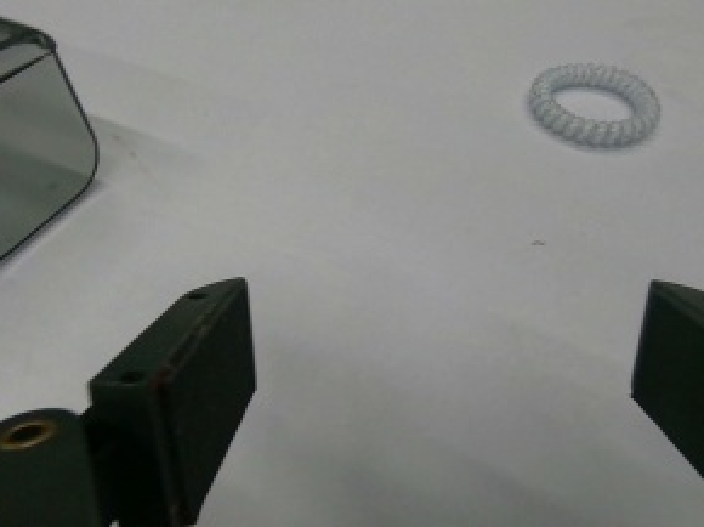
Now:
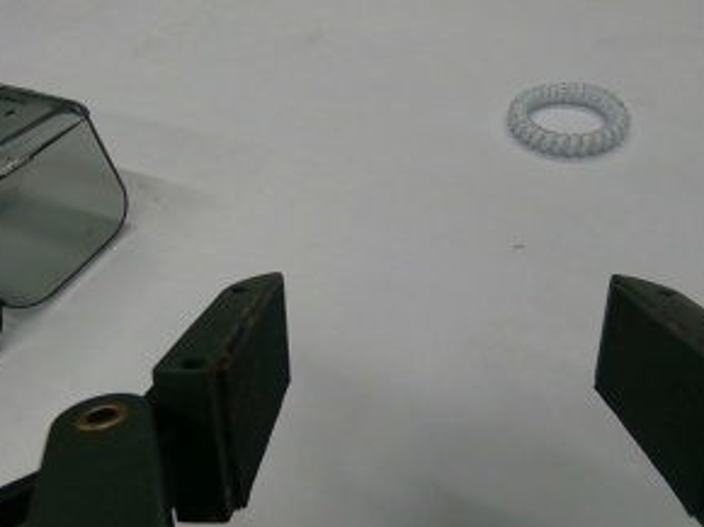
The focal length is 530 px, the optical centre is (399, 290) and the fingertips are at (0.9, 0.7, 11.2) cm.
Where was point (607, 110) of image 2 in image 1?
[637, 98]
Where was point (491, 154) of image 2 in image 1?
[510, 136]
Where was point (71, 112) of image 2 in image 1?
[34, 43]
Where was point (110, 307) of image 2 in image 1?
[72, 277]
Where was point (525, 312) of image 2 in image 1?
[546, 314]
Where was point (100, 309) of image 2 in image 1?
[60, 279]
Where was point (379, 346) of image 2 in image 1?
[380, 344]
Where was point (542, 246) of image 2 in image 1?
[565, 243]
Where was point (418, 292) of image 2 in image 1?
[426, 285]
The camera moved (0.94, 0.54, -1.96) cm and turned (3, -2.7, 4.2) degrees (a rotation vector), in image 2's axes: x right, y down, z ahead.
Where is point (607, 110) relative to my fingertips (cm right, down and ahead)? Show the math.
In image 1: (637, 98)
Lens distortion: small
Corrected for the turn = (637, 98) rotated by (-3, 2.7, -4.2) degrees = (649, 107)
Parallax in x = 649 - 607 = 42 px
Pixels from centre = 649 - 399 = 250 px
Depth = (focal length * move right - pixels from centre * move ahead) / parallax = (530 * 0.94 - 250 * (-1.96)) / 42 = (498.2 - (-490)) / 42 = 988.2 / 42 = 23.5 cm
Right of the camera = (x - centre x) * depth / focal length = (607 - 399) * 23.5 / 530 = 9.2 cm
Down from the camera = (y - centre y) * depth / focal length = (110 - 290) * 23.5 / 530 = -8.0 cm
From the fingertips = (right, down, depth) - fingertips = (9.2, -8.0, 23.5) - (0.9, 0.7, 11.2) = (8.3, -8.7, 12.3) cm
If I closed now, would that point be between the fingertips? no
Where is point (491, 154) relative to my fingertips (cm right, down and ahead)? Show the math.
In image 1: (510, 136)
Lens distortion: small
Corrected for the turn = (510, 136) rotated by (-3, 2.7, -4.2) degrees = (524, 156)
Parallax in x = 524 - 491 = 33 px
Pixels from centre = 524 - 399 = 125 px
Depth = (focal length * move right - pixels from centre * move ahead) / parallax = (530 * 0.94 - 125 * (-1.96)) / 33 = (498.2 - (-245)) / 33 = 743.2 / 33 = 22.5 cm
Right of the camera = (x - centre x) * depth / focal length = (491 - 399) * 22.5 / 530 = 3.9 cm
Down from the camera = (y - centre y) * depth / focal length = (154 - 290) * 22.5 / 530 = -5.8 cm
From the fingertips = (right, down, depth) - fingertips = (3.9, -5.8, 22.5) - (0.9, 0.7, 11.2) = (3.0, -6.5, 11.3) cm
If I closed now, would that point be between the fingertips? no
